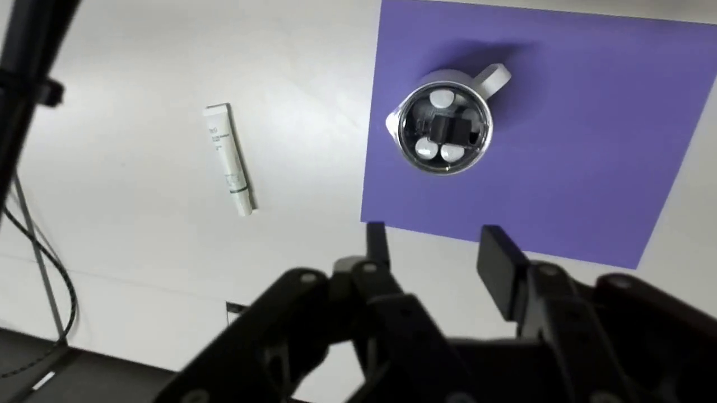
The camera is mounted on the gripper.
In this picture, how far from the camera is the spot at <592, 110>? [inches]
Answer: 16.7 inches
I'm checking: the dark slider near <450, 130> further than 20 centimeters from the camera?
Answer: yes
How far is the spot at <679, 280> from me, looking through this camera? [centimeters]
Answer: 47.6 centimeters
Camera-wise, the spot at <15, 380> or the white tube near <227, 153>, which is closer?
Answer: the white tube near <227, 153>
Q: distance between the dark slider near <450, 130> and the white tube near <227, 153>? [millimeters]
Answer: 289 millimeters
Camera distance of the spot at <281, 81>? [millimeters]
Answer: 481 millimeters
